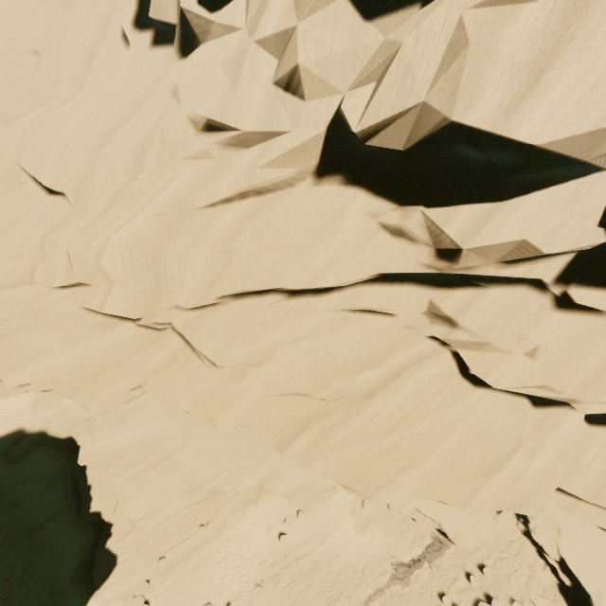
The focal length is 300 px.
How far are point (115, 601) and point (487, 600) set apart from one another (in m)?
19.2

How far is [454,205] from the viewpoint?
5047 millimetres

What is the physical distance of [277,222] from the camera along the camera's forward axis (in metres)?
5.89

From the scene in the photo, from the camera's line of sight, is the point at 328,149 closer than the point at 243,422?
Yes

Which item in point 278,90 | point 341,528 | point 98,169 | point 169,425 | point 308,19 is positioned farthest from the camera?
point 169,425

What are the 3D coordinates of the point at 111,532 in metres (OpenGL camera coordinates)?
(-10.92, -13.07, -17.25)

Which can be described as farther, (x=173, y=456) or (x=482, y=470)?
(x=173, y=456)

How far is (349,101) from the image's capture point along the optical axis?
4336mm

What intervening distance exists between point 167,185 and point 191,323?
2813mm

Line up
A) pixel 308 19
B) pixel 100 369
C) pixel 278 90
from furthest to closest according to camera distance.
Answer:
1. pixel 100 369
2. pixel 278 90
3. pixel 308 19

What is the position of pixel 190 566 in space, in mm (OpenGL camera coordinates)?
(-6318, -14850, -17062)

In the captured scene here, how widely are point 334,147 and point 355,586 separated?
21.2 metres

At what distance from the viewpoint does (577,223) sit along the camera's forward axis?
4.75m

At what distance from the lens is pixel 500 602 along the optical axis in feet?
50.3

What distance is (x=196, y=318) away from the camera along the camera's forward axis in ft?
21.2

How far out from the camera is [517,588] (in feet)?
51.6

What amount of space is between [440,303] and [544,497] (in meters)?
4.95

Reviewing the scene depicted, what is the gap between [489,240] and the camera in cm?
489

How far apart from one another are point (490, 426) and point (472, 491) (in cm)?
152

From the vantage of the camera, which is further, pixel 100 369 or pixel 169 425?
pixel 169 425

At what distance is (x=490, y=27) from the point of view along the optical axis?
337 centimetres

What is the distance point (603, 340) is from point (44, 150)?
1256 centimetres

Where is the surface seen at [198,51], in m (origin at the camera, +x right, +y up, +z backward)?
(-1.90, 4.56, -5.50)
